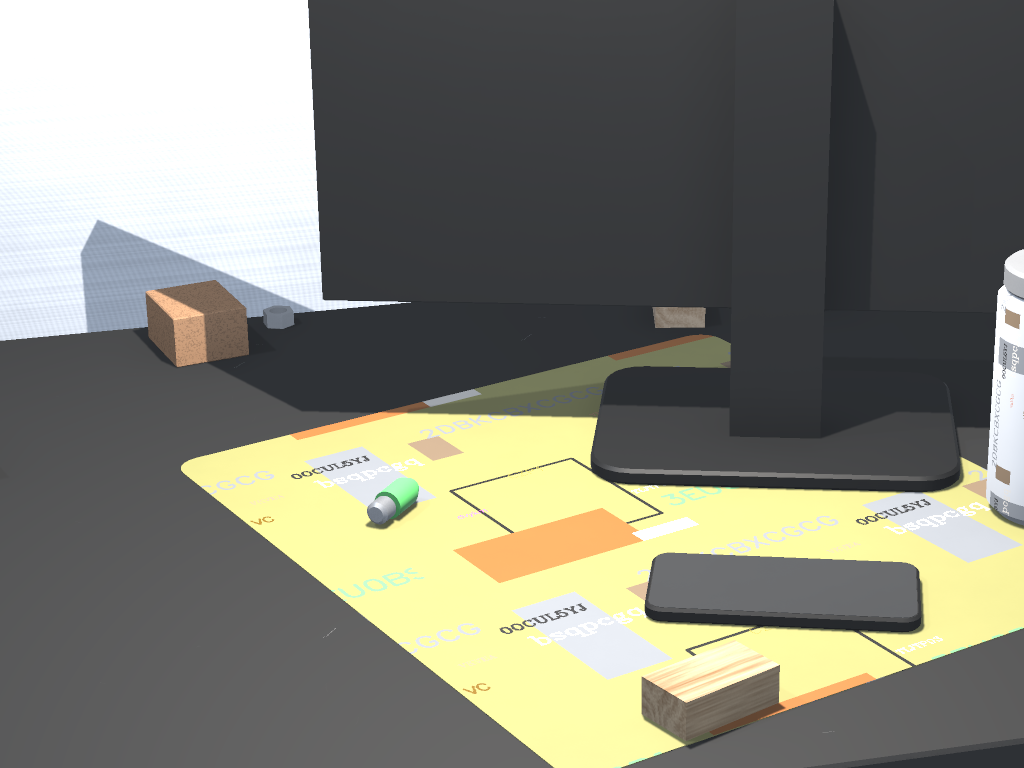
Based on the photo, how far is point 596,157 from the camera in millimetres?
1477

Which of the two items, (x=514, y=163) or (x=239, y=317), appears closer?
(x=514, y=163)

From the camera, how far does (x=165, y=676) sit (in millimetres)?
1259

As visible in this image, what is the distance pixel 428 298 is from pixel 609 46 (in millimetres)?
195

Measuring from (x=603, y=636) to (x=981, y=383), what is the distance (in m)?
0.43

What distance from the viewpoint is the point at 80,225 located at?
176.5 cm

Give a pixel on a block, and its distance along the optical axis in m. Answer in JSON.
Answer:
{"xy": [710, 690], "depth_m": 1.191}

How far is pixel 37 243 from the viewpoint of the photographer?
1.76 metres

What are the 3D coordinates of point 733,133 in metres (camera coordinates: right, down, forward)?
(0.131, -0.148, 1.463)

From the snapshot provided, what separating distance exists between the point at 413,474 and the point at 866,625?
1.059 feet

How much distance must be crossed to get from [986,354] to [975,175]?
0.23 metres

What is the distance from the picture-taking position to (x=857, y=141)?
1457 millimetres

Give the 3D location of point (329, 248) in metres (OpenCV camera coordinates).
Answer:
(-0.112, -0.083, 1.517)

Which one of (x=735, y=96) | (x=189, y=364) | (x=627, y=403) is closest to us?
(x=735, y=96)

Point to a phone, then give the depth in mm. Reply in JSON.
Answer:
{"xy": [784, 592], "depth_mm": 1315}

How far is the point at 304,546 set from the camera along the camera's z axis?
1397mm

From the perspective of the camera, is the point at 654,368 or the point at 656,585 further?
the point at 654,368

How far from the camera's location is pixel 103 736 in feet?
3.95

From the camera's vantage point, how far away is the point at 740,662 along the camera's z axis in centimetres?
121.7
